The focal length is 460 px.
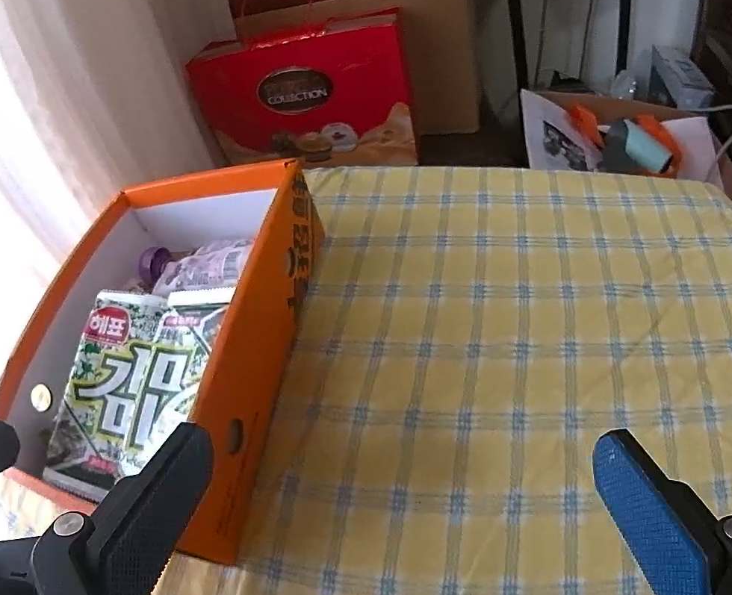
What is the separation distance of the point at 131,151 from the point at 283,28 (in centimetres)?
30.4

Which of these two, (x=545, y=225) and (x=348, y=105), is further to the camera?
(x=348, y=105)

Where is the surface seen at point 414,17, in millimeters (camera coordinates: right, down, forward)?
(64, -409, 579)

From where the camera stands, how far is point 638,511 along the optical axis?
73 mm

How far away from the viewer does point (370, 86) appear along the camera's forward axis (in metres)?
0.596

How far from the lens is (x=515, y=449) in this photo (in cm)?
22.3

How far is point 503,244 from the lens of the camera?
0.317 meters

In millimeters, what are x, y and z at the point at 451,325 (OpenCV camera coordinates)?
(53, 17, 283)

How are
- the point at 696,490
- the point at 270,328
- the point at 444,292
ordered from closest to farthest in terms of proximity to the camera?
the point at 696,490
the point at 270,328
the point at 444,292

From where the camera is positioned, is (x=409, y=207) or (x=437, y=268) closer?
(x=437, y=268)

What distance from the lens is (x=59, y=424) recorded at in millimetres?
244

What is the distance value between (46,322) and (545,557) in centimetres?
35.2

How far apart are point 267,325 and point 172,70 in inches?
17.07

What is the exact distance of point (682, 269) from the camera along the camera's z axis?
268 millimetres

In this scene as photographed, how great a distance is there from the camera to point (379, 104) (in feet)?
2.026

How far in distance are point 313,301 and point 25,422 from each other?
0.231 m

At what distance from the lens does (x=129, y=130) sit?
48.0 cm

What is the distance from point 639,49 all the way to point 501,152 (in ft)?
1.825

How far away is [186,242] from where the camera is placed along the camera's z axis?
374 mm

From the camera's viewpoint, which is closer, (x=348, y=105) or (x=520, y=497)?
(x=520, y=497)

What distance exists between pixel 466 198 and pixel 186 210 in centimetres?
22.5

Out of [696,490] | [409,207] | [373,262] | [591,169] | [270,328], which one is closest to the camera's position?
[696,490]

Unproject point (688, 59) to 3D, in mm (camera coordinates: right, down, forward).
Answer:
(678, -516, 705)
